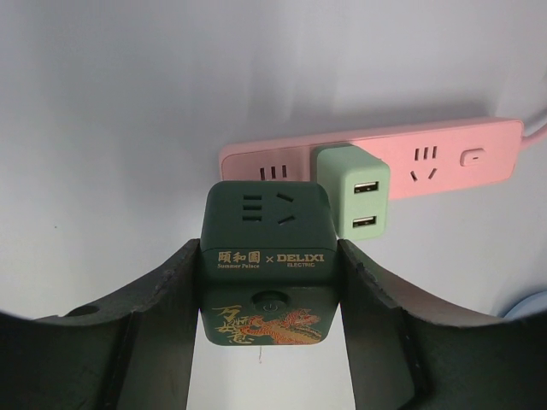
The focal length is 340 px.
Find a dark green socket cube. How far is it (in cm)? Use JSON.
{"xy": [268, 271], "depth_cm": 12.0}
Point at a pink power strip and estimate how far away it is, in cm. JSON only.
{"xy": [449, 155], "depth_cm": 21.1}
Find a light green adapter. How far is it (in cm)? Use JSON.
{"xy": [354, 178], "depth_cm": 15.4}
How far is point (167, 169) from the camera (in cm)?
20.4
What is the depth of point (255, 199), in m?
0.142
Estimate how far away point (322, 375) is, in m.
0.313
